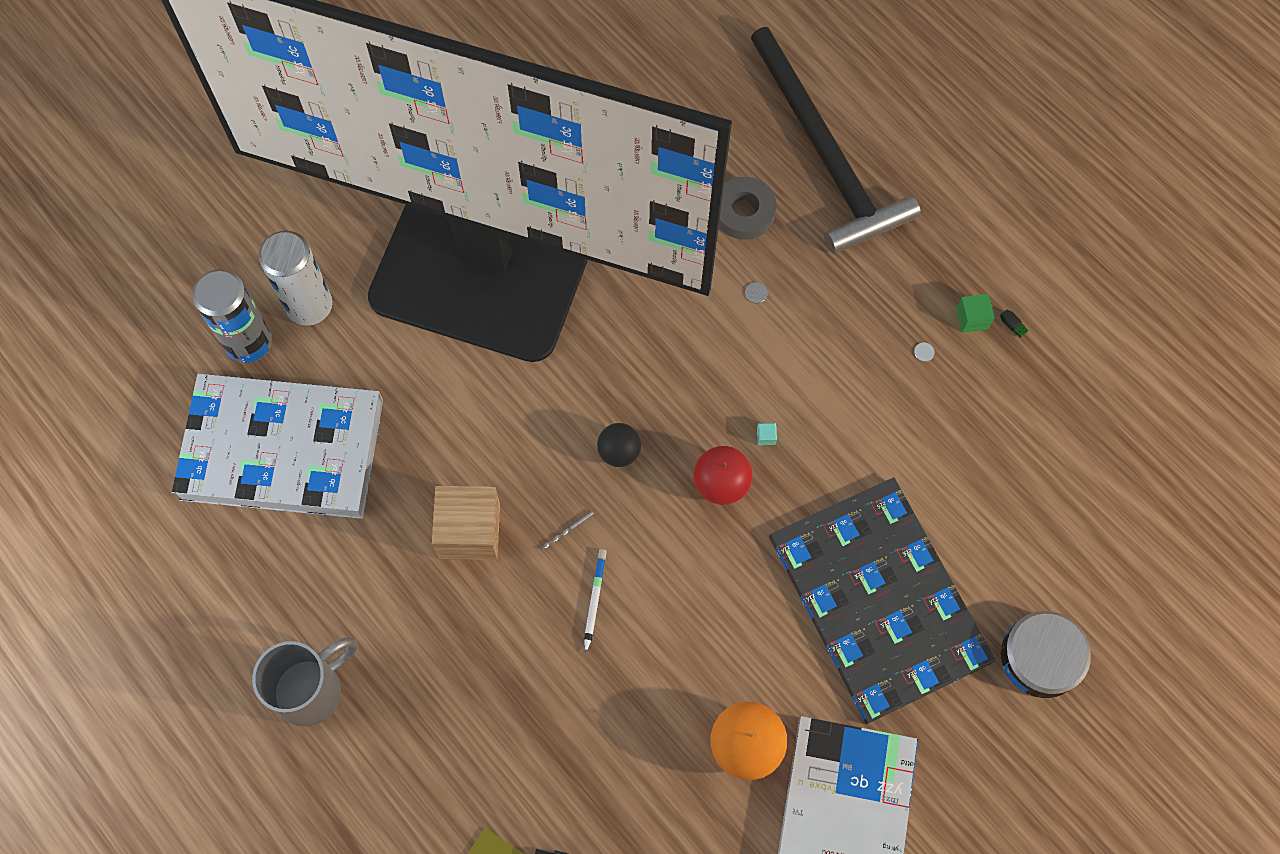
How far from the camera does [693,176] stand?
129.9 cm

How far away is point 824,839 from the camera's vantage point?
143.8 centimetres

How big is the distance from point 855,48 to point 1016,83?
0.196 meters

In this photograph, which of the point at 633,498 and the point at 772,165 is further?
the point at 772,165

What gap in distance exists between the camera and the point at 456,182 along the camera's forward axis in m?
1.461

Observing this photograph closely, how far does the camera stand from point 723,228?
5.505 ft

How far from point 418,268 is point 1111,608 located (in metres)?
0.837

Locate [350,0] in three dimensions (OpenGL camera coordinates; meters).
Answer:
(-0.352, 0.518, -1.787)

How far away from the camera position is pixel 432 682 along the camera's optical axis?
1507mm

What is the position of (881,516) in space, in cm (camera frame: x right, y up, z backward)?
(25.6, -9.5, -155.9)

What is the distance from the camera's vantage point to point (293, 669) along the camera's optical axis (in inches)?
59.30

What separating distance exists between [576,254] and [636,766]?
0.526m

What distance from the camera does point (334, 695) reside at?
1474 mm

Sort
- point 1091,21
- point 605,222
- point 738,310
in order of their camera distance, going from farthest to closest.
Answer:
point 1091,21, point 738,310, point 605,222

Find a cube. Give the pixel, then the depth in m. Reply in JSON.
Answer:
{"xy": [766, 434], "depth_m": 1.581}

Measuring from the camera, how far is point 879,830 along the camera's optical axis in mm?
1442

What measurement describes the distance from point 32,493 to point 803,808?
2.867ft

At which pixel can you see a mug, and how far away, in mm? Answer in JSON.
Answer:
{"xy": [300, 679], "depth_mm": 1503}

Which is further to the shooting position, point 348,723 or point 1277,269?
point 1277,269
